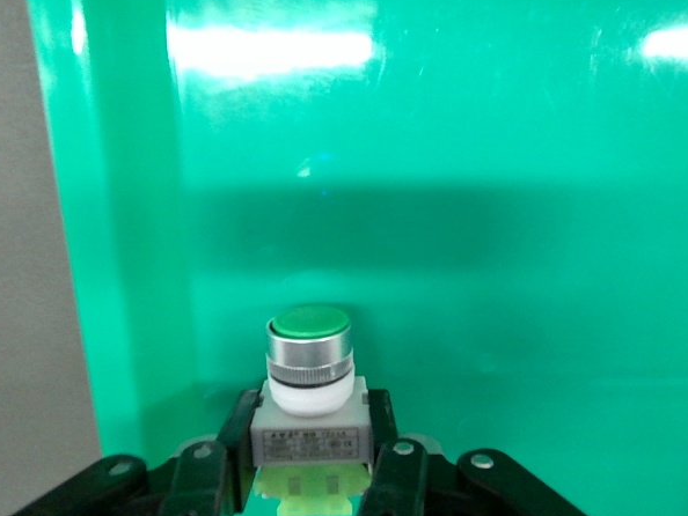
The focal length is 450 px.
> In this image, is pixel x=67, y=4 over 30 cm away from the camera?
no
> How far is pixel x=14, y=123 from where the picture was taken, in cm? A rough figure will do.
15 cm from the camera.
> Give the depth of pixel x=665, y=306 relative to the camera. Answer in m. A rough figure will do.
It's roughly 0.16 m from the lens.
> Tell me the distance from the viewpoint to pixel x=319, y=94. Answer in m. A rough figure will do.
0.14 m, roughly.
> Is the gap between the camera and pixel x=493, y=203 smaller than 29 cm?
yes
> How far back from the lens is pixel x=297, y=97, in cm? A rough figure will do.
About 14 cm.
